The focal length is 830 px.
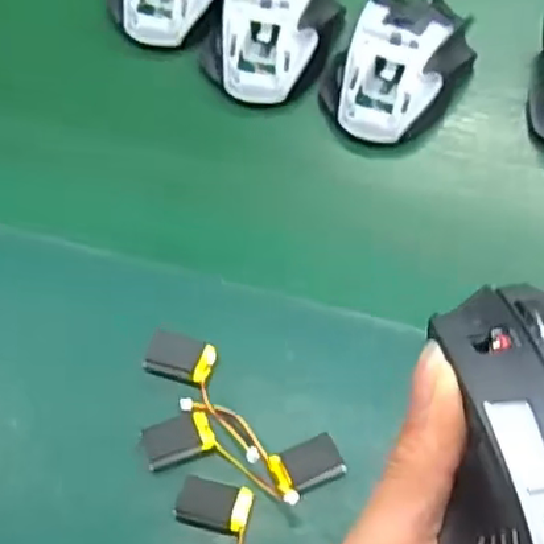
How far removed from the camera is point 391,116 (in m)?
0.49

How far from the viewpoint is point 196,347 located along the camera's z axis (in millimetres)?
402

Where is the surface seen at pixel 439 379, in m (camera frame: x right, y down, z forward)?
(0.045, 0.029, 0.220)

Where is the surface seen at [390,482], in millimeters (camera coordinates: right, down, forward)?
(32, 57, 216)

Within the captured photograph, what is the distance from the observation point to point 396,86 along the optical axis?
1.614 ft

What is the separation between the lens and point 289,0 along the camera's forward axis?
0.52m

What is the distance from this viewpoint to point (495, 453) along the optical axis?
0.668 ft

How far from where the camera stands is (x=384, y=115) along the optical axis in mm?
489

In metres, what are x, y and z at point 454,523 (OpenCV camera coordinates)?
(0.050, 0.069, 0.218)

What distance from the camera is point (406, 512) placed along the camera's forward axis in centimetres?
21.2

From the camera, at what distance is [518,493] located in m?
0.20

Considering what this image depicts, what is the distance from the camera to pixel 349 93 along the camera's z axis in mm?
496

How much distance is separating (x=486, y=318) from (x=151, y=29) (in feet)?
1.22
